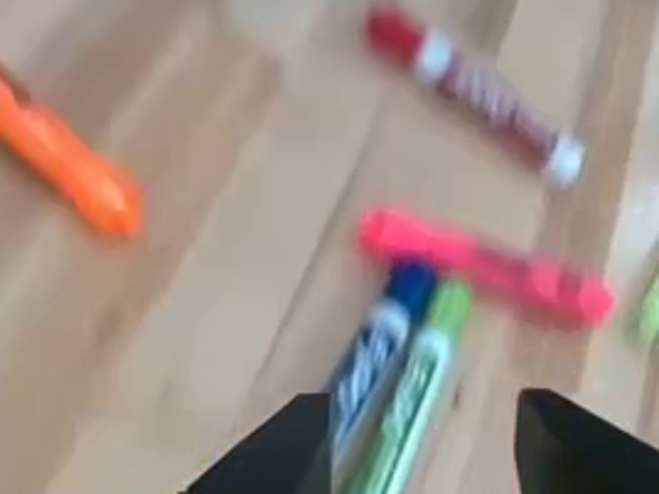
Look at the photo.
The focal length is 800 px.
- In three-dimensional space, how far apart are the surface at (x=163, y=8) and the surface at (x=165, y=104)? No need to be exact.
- Roughly 4cm in a straight line.
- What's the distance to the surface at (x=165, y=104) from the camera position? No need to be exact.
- I'd estimate 31cm.
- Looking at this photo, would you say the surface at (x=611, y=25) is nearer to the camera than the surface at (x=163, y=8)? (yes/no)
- no
